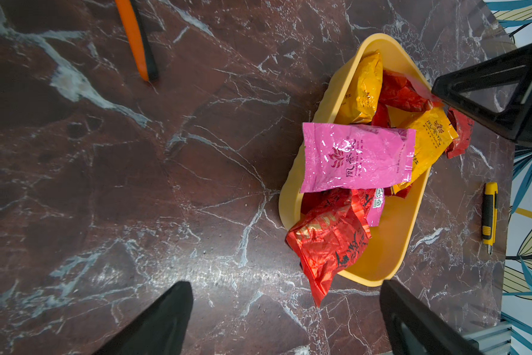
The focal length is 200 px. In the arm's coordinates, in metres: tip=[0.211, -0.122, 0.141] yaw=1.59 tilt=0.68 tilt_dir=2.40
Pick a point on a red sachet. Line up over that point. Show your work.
Red sachet: at (328, 237)
Going straight down, the gripper lands at: (225, 227)
Gap right in the picture ≈ 0.058 m
Gap up in the picture ≈ 0.005 m (measured in the arm's xy plane; from this camera angle, the point appears below the landing spot)
Picture right, in the arm's axes = (cos(yaw), sin(yaw)) = (cos(1.59), sin(1.59)) = (-0.019, 1.000)
Picture up, in the arm's axes = (-sin(yaw), cos(yaw)) = (-1.000, -0.019)
Move = gap right × picture right + gap up × picture up = 0.058 × (-0.019, 1.000) + 0.005 × (-1.000, -0.019) = (-0.006, 0.058) m
New position = tip + move = (0.211, -0.122) + (-0.006, 0.058) = (0.205, -0.064) m
Distance to move = √((-0.006)² + 0.058²) = 0.058 m
Already lined up (within 0.02 m)? 0.058 ≥ 0.02, so no
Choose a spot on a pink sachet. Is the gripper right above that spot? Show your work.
Pink sachet: at (356, 156)
Going straight down, the gripper lands at: (225, 227)
Gap right in the picture ≈ 0.086 m
Gap up in the picture ≈ 0.064 m
Picture right, in the arm's axes = (cos(yaw), sin(yaw)) = (cos(1.59), sin(1.59)) = (-0.019, 1.000)
Picture up, in the arm's axes = (-sin(yaw), cos(yaw)) = (-1.000, -0.019)
Move = gap right × picture right + gap up × picture up = 0.086 × (-0.019, 1.000) + 0.064 × (-1.000, -0.019) = (-0.066, 0.085) m
New position = tip + move = (0.211, -0.122) + (-0.066, 0.085) = (0.145, -0.037) m
Distance to move = √((-0.066)² + 0.085²) = 0.108 m
Lined up (within 0.02 m)? 0.108 ≥ 0.02, so no
